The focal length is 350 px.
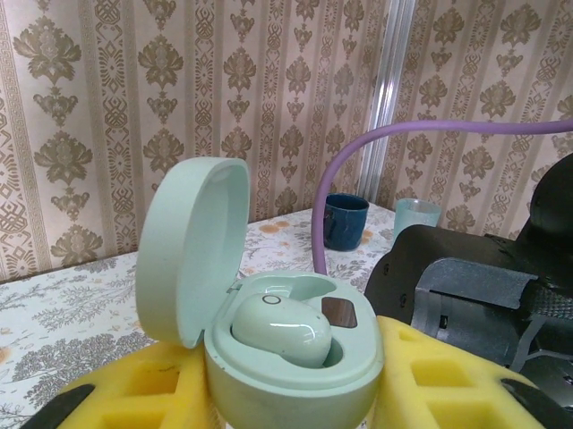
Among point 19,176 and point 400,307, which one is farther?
point 19,176

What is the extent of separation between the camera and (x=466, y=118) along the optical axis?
2.502 ft

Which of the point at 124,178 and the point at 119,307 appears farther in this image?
the point at 124,178

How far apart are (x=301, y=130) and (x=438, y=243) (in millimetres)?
636

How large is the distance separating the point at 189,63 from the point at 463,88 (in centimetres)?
57.9

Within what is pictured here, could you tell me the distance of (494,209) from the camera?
75.4 cm

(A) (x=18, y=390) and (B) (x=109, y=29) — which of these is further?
(B) (x=109, y=29)

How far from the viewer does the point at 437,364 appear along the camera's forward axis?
0.07m

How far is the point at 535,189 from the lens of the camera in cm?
19.0

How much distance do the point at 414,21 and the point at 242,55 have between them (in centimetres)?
46.0

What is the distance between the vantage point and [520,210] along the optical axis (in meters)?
0.72

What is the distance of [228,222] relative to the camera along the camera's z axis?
0.326 feet

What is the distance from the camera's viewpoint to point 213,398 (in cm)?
6.9

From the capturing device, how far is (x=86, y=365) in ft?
1.16

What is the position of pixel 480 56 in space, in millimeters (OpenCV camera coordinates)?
(398, -331, 721)

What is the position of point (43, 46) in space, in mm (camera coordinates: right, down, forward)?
(-300, -207, 421)

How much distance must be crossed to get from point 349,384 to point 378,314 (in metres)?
0.12
